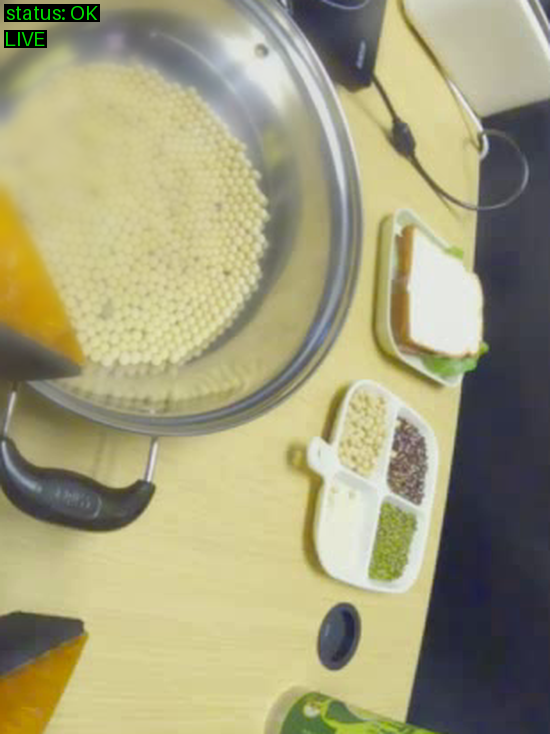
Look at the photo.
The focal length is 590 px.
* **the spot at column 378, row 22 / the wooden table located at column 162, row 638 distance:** 53.6 cm
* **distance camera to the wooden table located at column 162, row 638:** 29.8 cm
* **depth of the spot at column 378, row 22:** 45.6 cm
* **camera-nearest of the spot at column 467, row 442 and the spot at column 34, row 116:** The spot at column 34, row 116
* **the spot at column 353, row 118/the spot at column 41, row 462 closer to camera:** The spot at column 41, row 462
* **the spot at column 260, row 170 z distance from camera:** 35.3 cm
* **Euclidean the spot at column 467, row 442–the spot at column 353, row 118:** 42.7 cm
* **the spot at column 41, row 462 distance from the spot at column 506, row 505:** 58.7 cm
